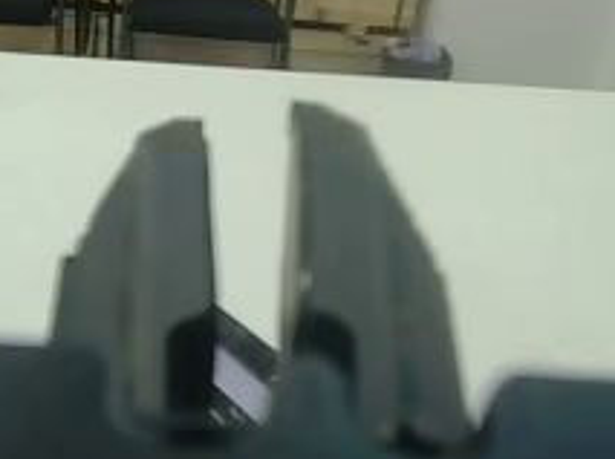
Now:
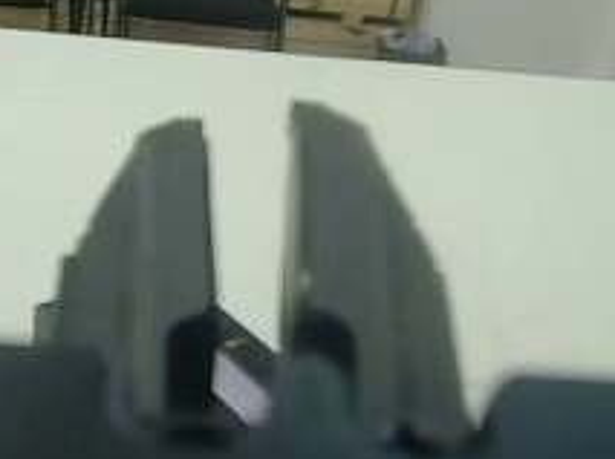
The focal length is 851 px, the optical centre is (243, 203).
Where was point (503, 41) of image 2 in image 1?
[508, 48]
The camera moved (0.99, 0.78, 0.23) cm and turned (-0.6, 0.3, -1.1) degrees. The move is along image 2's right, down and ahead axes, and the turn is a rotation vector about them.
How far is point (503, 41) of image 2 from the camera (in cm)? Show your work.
In image 1: (508, 48)
Lens distortion: small
With the camera's turn undone = (508, 48) rotated by (0.6, -0.3, 1.1) degrees = (507, 44)
Disparity in x = 507 - 503 = 4 px, too small to triangulate
Depth by eye ≈ 288.0 cm
